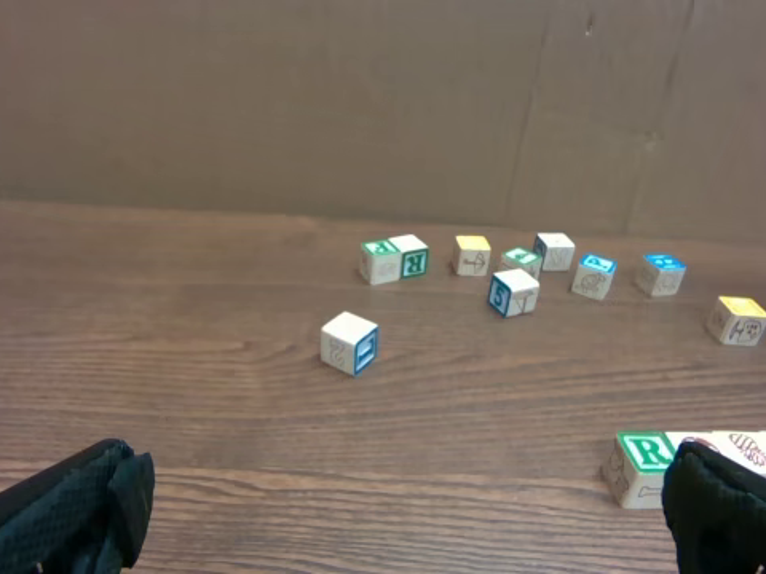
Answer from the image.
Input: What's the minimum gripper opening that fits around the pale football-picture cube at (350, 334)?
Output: ~0.045 m
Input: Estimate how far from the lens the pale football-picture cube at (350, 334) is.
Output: ~0.367 m
